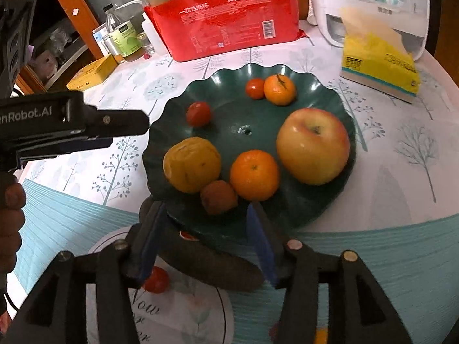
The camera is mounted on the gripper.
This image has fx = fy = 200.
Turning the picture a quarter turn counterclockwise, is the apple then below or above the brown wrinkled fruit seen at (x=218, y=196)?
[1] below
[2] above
2

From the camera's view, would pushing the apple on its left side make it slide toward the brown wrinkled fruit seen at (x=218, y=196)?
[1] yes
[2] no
2

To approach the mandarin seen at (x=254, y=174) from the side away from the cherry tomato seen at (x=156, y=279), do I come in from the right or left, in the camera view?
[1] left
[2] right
2

